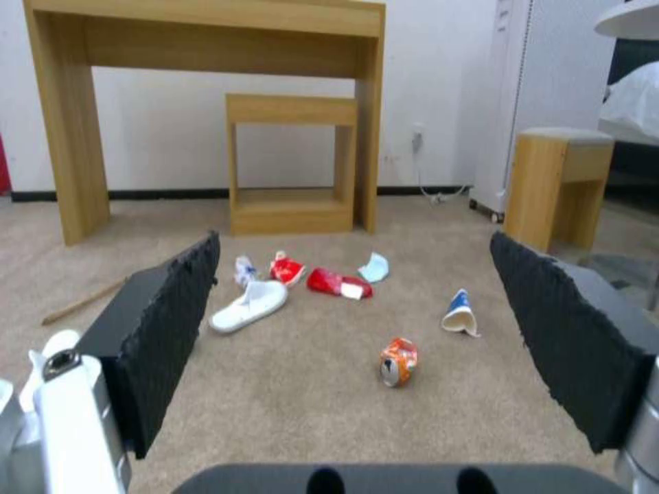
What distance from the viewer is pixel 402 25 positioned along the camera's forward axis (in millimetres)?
2031

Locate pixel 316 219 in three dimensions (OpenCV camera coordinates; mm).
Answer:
(-69, -95, 1564)

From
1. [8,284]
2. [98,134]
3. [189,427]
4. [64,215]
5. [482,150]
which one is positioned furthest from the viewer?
[482,150]

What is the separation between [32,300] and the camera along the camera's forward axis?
0.999m

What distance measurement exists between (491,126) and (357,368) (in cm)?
152.1

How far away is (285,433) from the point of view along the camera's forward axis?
0.649 meters

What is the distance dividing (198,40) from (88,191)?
0.736m

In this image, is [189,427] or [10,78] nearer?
[189,427]

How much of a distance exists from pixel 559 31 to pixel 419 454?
1.778 m

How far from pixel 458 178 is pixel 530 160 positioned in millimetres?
882

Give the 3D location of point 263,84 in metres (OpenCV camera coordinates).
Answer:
(-0.403, -0.727, 1.957)

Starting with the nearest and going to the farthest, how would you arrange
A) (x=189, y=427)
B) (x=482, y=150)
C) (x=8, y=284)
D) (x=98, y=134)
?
(x=189, y=427), (x=8, y=284), (x=98, y=134), (x=482, y=150)

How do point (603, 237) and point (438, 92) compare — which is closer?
point (603, 237)

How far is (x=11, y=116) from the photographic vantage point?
172.5 centimetres

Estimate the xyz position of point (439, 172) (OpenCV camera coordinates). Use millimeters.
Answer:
(766, -390, 2296)

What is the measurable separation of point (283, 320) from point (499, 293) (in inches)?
30.13

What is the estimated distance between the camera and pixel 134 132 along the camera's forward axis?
187.3 centimetres

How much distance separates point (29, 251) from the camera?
4.232 feet

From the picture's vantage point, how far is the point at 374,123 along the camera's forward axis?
1482 mm

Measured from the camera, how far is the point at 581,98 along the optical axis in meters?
1.730

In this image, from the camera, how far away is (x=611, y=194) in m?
2.505

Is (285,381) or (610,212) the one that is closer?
(285,381)

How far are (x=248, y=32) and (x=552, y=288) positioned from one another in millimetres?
1760
